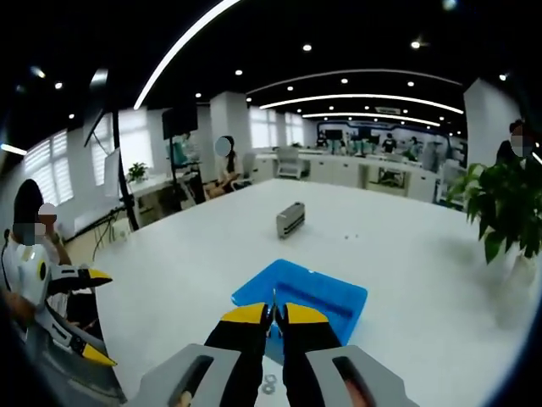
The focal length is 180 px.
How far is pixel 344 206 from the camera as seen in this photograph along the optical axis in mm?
681

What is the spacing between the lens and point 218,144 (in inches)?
84.27

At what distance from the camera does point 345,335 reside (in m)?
0.165

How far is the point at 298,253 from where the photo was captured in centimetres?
41.5

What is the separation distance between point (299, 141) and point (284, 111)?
1.263m

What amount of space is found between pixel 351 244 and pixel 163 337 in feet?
1.512

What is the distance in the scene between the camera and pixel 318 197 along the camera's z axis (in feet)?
2.647

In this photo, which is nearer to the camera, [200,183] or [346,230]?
[346,230]

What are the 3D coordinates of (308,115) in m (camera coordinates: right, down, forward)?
(1.256, -3.580, 5.509)

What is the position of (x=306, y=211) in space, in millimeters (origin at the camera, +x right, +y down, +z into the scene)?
(121, -22, 650)

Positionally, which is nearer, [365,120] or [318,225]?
[318,225]

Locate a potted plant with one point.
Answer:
[500,208]

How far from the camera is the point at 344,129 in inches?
203.50

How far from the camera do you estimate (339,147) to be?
16.650ft

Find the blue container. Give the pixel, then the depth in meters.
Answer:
[306,296], 0.286 meters

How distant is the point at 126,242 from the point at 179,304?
423 mm

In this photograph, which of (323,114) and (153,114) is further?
(323,114)

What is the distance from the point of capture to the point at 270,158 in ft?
10.454

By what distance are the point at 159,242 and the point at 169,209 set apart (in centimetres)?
224.7
